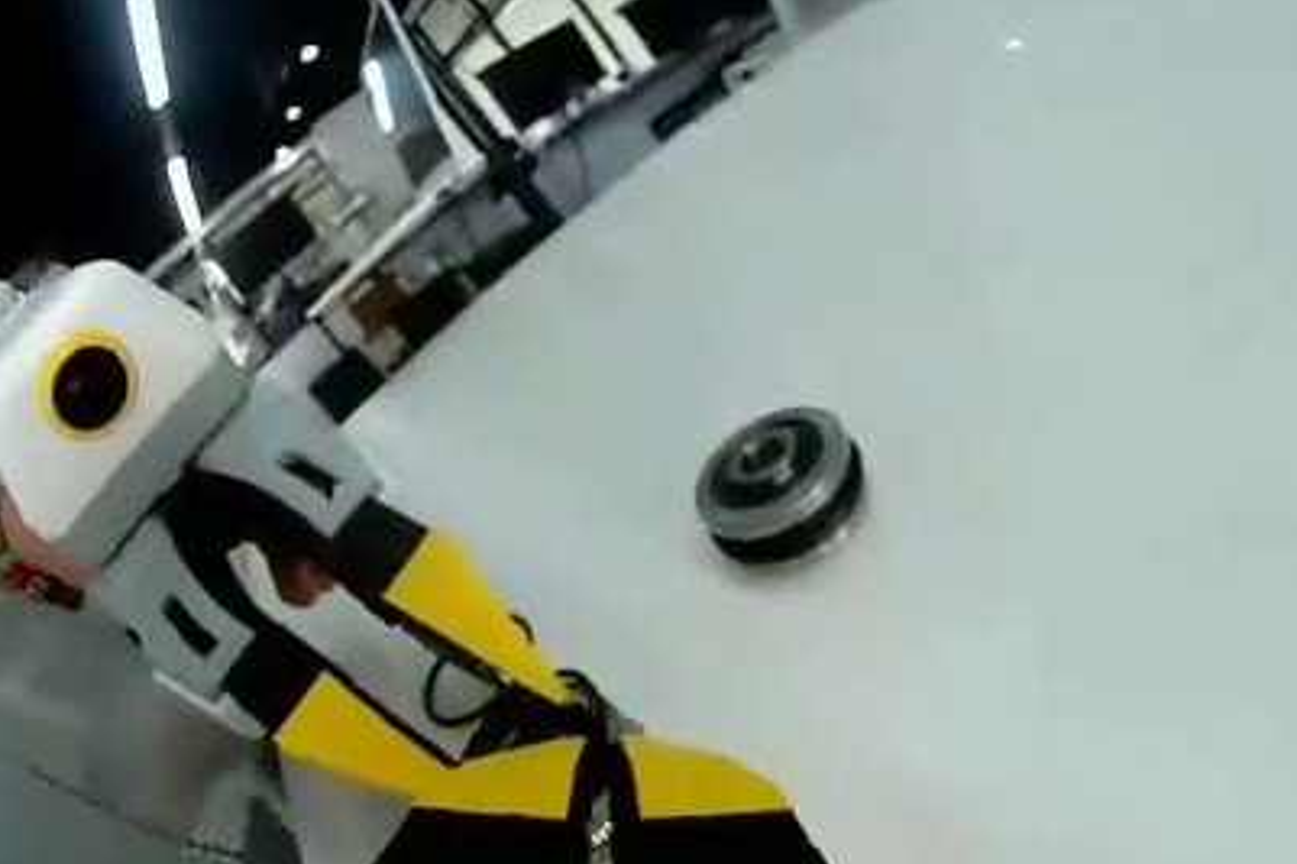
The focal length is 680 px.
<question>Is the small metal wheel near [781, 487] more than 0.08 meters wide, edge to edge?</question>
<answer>no</answer>
